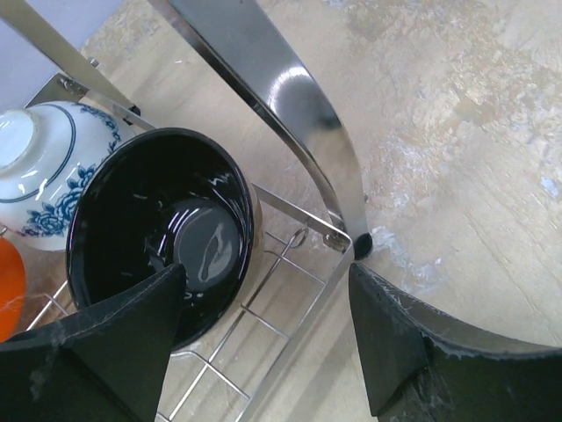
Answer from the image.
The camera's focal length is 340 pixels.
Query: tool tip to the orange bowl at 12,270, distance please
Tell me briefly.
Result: Measured at the fingertips, my distance to the orange bowl at 12,270 is 21 cm.
